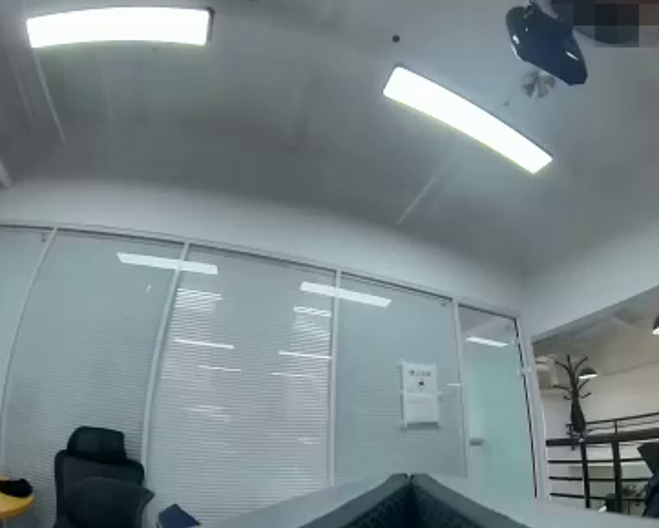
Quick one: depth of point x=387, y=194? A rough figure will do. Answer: About 2.6 metres from the camera.
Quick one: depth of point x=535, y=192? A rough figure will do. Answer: About 2.4 metres from the camera.
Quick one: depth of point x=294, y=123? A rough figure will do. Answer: About 2.4 metres from the camera.
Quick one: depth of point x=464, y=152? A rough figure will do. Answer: About 2.3 metres from the camera.
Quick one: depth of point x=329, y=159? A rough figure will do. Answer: About 2.6 metres from the camera.
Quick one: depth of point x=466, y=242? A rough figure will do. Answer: About 2.6 metres from the camera.
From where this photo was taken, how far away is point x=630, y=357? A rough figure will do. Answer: Close to 2.7 metres.
